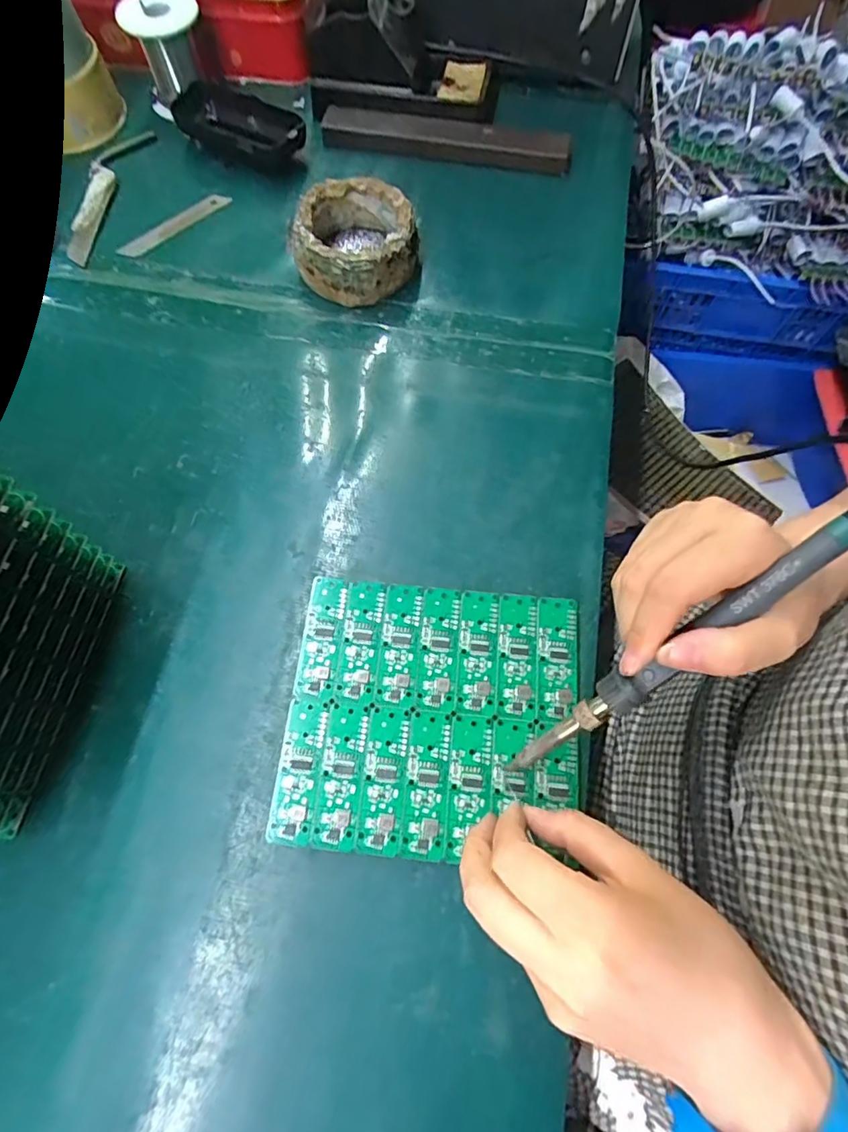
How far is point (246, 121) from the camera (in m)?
0.426
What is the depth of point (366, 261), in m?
0.368
